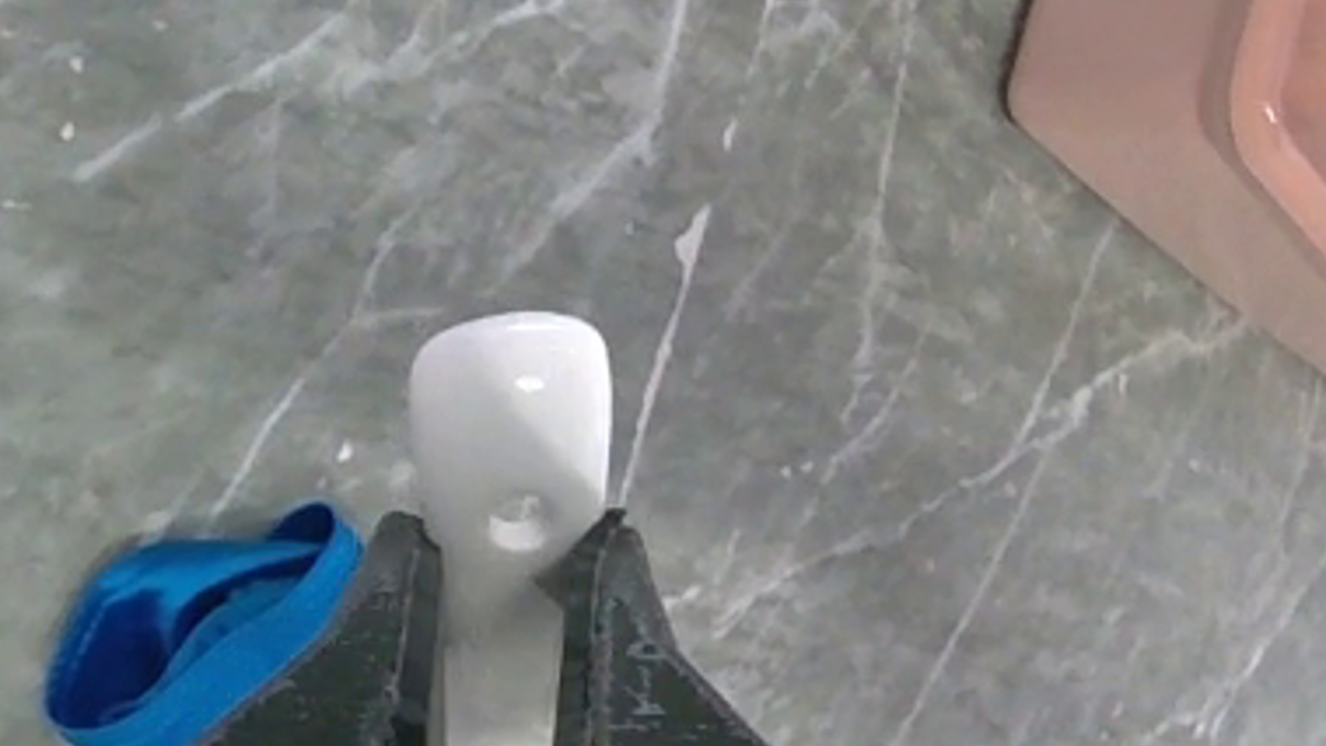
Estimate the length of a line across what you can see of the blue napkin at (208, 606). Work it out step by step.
Actual span ≈ 8.5 cm
Edge pixels: (58, 730), (328, 508)
Apparent span = √((328 − 58)² + (730 − 508)²) = 350 px
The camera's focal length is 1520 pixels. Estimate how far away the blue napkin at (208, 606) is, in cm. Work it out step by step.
Depth = focal length × actual span / apparent span = 1520 × 8.5 / 350 = 36.9 cm
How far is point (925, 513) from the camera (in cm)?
57.3
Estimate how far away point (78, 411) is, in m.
0.36
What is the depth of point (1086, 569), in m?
0.65
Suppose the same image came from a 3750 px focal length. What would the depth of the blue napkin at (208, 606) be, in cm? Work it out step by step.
Depth = focal length × actual span / apparent span = 3750 × 8.5 / 350 = 91.1 cm
